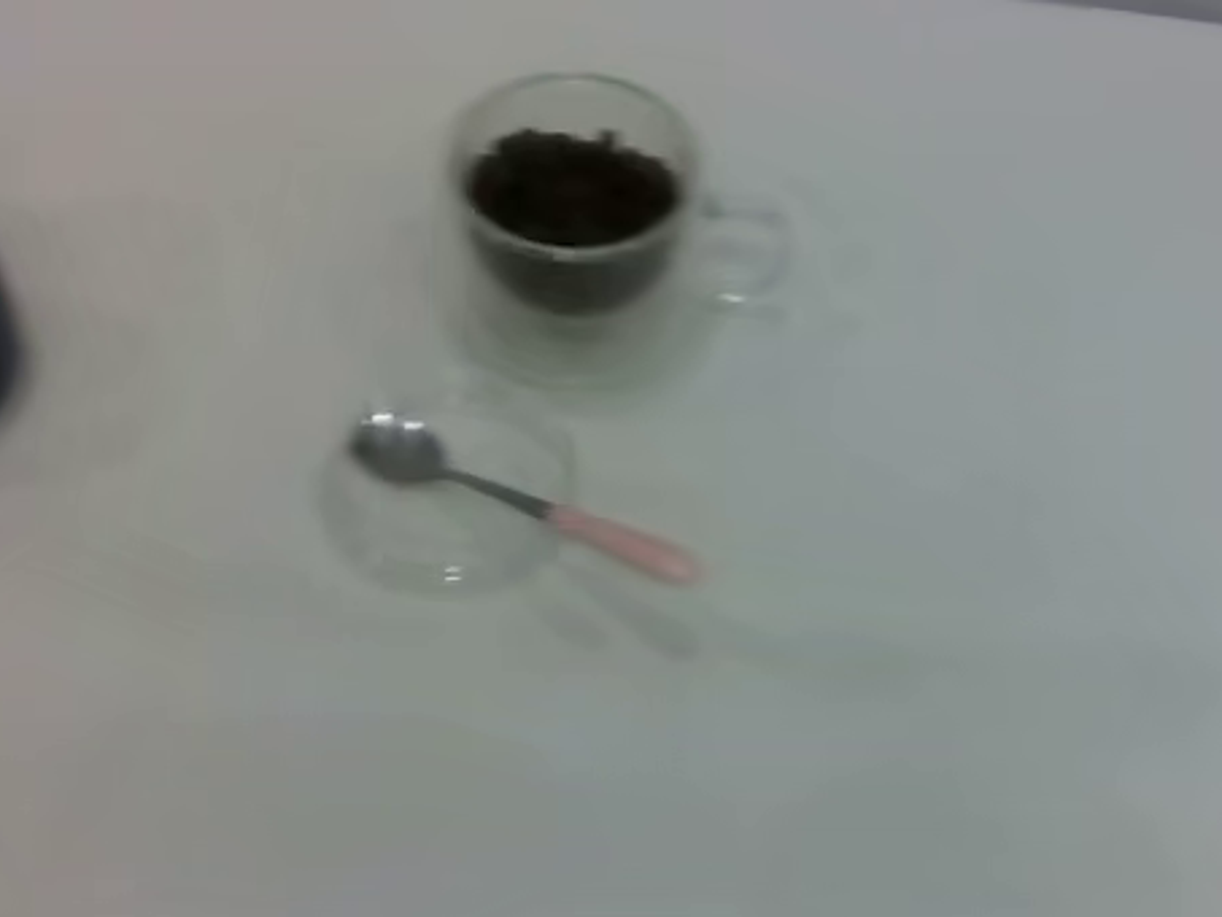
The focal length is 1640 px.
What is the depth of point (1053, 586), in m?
0.560
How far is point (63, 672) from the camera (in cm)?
51.5
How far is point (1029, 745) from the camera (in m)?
0.528
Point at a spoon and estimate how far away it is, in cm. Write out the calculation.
Location: (397, 446)
Edges: (355, 434), (690, 553)
Size in the image = sqrt((690 - 355)^2 + (553 - 434)^2) = 356 px
Real size ≈ 12.4 cm
Distance from the camera = focal length * real size / size in the image = 1640 * 12.4 / 356 = 57.1 cm
